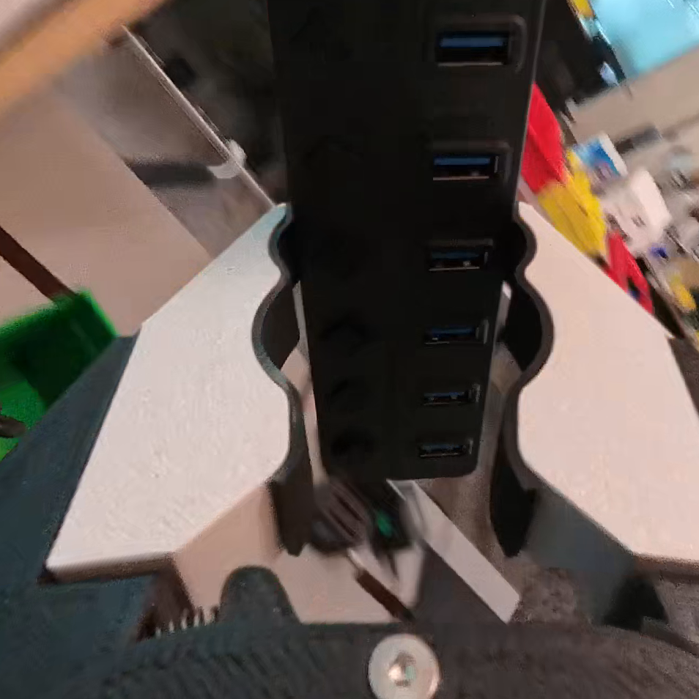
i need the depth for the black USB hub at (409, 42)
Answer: 9.2 cm.
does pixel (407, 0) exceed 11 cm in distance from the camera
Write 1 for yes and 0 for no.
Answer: 0
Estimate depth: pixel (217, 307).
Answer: 9.9 cm.
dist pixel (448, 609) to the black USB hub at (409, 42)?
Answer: 86.2 cm.
